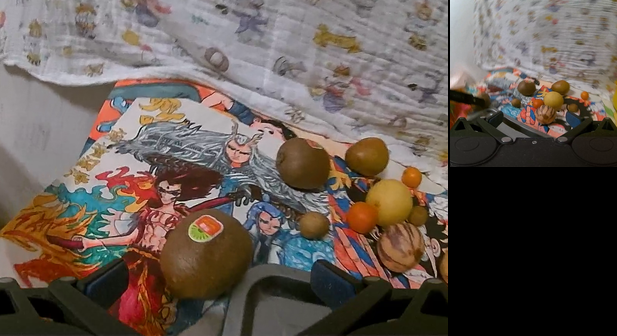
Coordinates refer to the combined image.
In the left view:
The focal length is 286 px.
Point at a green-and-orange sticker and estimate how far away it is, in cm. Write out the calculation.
Pixel: (206, 229)
Opposite edges: (195, 219), (213, 238)
Apparent size = √((213 − 195)² + (238 − 219)²) = 26 px
Real size ≈ 1.7 cm
Depth = focal length × real size ÷ apparent size = 286 × 1.7 ÷ 26 = 18.7 cm
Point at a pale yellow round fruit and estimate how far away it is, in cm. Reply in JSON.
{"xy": [389, 202], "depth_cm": 26.8}
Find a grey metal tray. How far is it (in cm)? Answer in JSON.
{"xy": [275, 305], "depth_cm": 19.7}
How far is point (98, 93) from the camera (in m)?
0.43
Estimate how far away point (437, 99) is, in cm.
35.9
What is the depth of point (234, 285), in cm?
19.2
